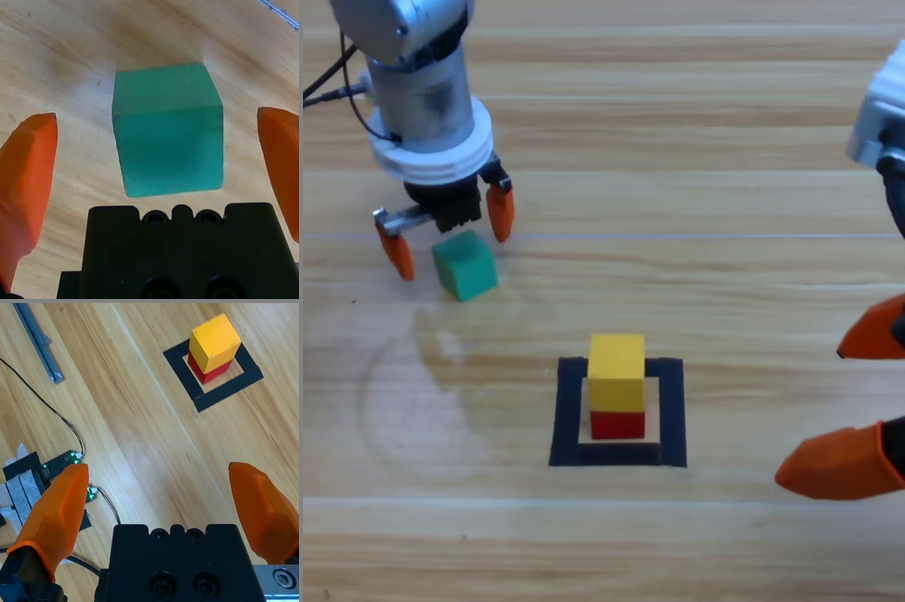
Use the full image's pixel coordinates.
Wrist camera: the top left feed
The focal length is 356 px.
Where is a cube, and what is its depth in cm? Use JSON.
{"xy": [168, 128], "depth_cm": 13.0}
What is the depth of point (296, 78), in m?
0.166
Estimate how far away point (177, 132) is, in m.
0.130
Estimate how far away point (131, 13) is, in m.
0.151
